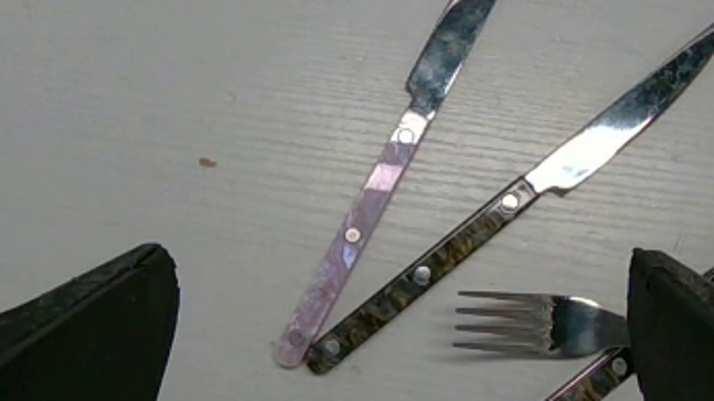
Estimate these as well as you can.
approach-axis distance from the gripper tips to the dark-handled knife at (619, 125)	15.3 centimeters
L/R of the dark-handled knife at (619, 125) w.r.t. gripper	right
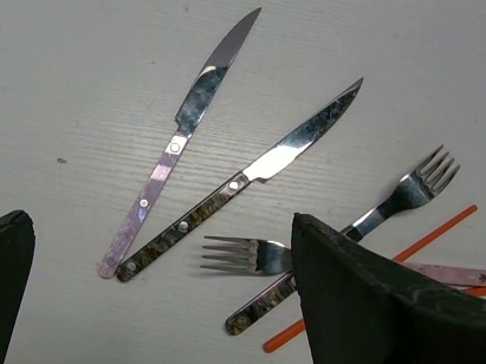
approach-axis distance from the gripper tips to the dark-handled knife at (302, 137)	15.7 centimeters
L/R of the dark-handled knife at (302, 137) w.r.t. gripper	right
